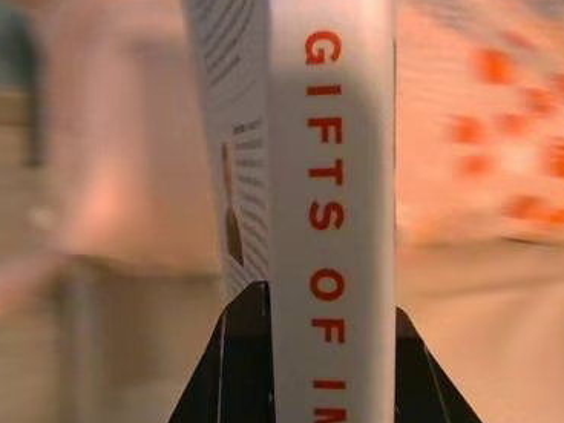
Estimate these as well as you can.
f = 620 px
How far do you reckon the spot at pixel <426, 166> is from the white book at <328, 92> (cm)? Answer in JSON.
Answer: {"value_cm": 40}
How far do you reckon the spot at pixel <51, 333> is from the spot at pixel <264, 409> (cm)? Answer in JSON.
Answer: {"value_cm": 86}
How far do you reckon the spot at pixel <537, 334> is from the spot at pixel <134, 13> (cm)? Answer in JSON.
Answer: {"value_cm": 41}
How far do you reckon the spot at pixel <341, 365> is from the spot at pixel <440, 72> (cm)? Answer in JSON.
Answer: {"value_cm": 43}
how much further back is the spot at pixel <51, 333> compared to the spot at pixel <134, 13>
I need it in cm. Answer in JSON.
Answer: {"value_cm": 44}
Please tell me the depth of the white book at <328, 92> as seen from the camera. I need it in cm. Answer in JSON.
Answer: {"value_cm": 6}
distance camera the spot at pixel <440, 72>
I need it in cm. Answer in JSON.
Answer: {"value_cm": 46}
